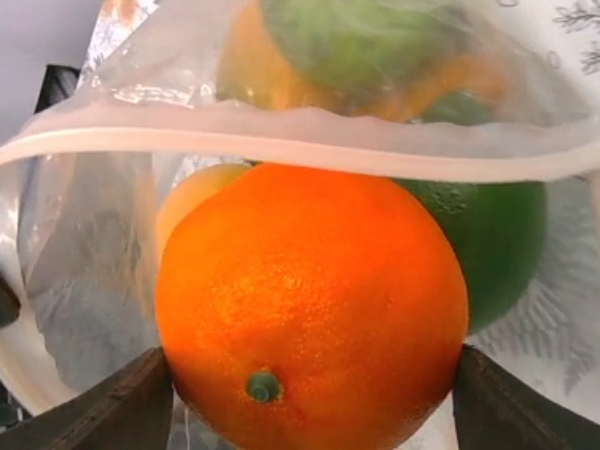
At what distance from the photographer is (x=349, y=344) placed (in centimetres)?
11.8

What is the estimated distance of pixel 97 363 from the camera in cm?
16.0

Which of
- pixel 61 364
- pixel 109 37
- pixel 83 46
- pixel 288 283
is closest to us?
pixel 288 283

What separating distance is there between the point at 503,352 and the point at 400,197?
0.156 metres

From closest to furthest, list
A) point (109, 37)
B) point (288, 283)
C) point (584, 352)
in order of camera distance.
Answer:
point (288, 283) < point (584, 352) < point (109, 37)

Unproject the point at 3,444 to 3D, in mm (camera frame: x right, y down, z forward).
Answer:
(-42, 31, 87)

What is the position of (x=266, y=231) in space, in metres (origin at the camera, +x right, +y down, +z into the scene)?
(-0.006, 0.001, 0.123)

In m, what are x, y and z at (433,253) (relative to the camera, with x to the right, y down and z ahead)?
(0.028, 0.006, 0.128)

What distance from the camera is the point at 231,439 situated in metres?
0.131

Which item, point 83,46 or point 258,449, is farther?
point 83,46

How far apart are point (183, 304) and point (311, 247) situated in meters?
0.029

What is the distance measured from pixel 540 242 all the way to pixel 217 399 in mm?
142

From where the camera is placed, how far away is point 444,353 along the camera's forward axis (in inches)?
4.98

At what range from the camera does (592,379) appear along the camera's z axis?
233 mm

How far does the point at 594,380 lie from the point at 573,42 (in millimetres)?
131

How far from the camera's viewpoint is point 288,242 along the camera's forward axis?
0.121m

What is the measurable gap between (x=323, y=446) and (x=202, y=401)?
1.05 inches

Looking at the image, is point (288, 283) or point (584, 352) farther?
point (584, 352)

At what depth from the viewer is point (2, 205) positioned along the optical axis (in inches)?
4.83

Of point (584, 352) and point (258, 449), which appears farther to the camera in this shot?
point (584, 352)

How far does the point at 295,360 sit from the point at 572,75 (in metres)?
0.185

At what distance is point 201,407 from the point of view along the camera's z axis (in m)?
0.130

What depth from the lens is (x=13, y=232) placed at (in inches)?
4.97
